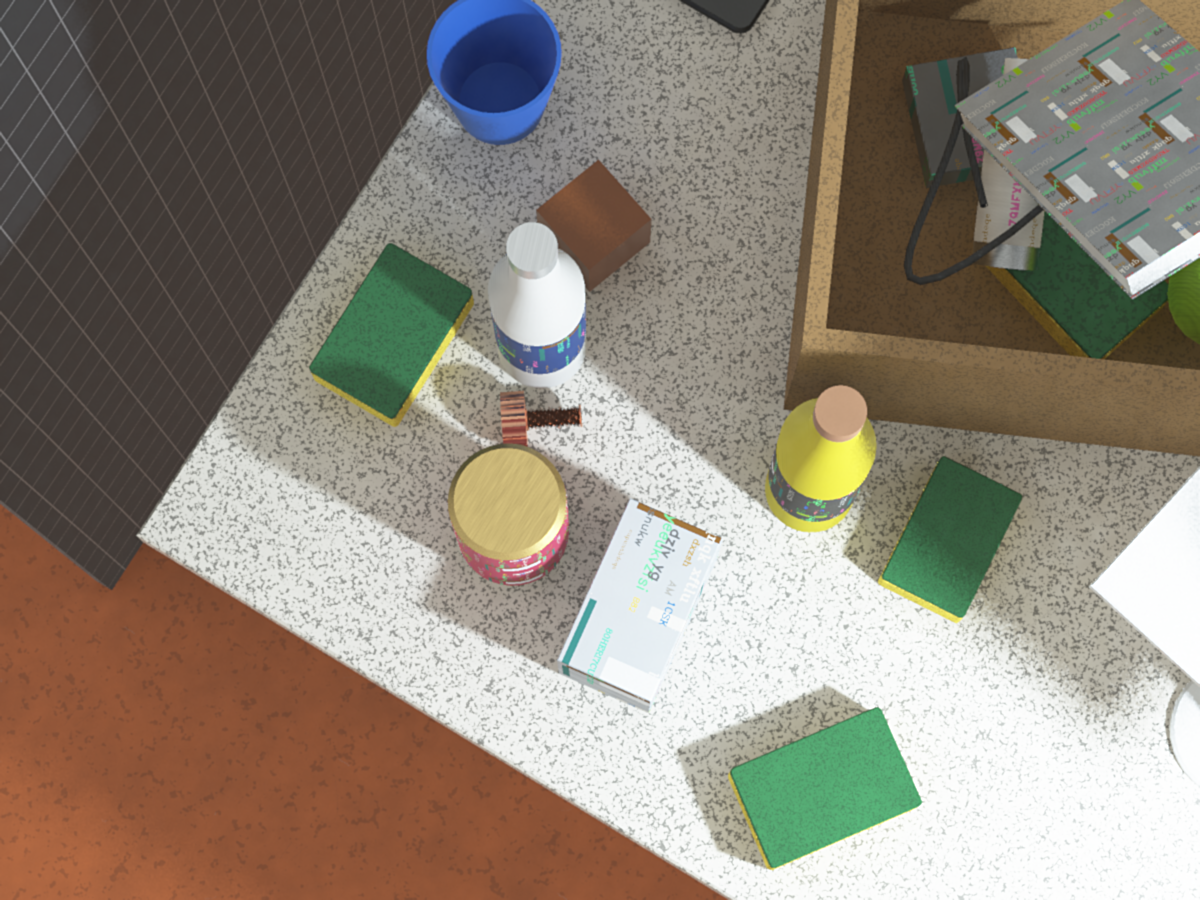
[request] Depth estimate for the can located at (509, 514), please.
[reply] 1.58 metres
[request] Depth estimate for the sponge located at (950, 539), please.
[reply] 1.66 metres
[request] Depth estimate for pixel (1181, 330), please.
[reply] 1.71 metres
